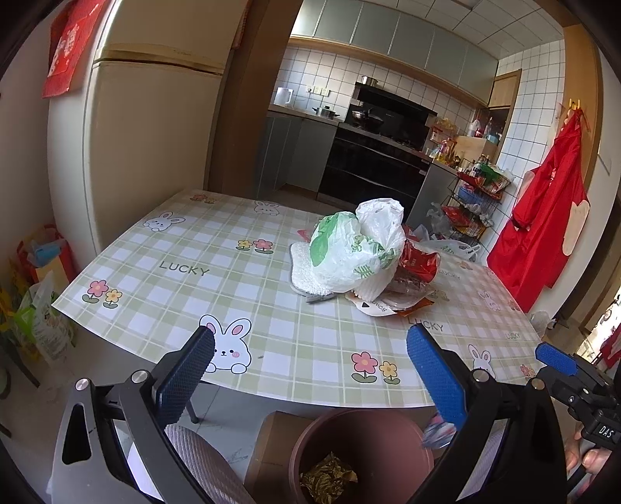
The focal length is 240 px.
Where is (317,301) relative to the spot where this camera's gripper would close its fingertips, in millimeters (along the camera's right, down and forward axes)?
(15, 40, 267)

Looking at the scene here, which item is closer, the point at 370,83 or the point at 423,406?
the point at 423,406

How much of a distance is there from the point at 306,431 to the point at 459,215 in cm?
176.9

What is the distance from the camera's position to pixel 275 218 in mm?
622

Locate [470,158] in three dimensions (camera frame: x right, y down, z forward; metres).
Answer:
(1.425, -0.874, 1.609)

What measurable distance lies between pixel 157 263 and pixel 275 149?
1.398 m

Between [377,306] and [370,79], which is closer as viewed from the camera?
[377,306]

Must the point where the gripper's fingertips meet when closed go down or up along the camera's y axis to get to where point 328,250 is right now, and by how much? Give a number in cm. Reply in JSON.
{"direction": "up", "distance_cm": 4.5}

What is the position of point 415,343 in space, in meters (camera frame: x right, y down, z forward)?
(0.049, 0.039, 0.097)

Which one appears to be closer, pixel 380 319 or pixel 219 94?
pixel 380 319

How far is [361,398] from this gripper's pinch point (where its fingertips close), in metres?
0.207

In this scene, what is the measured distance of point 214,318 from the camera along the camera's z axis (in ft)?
1.017

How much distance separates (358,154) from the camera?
196.3cm

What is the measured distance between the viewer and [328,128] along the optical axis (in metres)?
1.889

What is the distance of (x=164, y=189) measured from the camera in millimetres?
581

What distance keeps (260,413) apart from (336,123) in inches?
82.70

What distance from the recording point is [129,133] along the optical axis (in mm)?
371

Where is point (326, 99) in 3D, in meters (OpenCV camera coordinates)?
(0.199, -1.745, 2.201)

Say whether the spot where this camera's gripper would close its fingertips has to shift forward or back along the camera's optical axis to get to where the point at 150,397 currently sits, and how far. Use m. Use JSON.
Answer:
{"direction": "back", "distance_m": 0.074}

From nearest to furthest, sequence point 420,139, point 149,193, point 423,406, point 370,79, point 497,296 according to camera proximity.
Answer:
point 423,406
point 149,193
point 497,296
point 370,79
point 420,139

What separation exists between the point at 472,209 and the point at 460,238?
9.63 inches

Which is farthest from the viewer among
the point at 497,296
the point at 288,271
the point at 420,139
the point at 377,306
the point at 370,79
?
the point at 420,139

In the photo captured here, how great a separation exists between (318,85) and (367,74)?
559mm

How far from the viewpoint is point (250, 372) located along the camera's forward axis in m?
0.259

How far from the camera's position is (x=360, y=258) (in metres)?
0.303

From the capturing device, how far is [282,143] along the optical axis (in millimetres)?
1620

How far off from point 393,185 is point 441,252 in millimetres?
1468
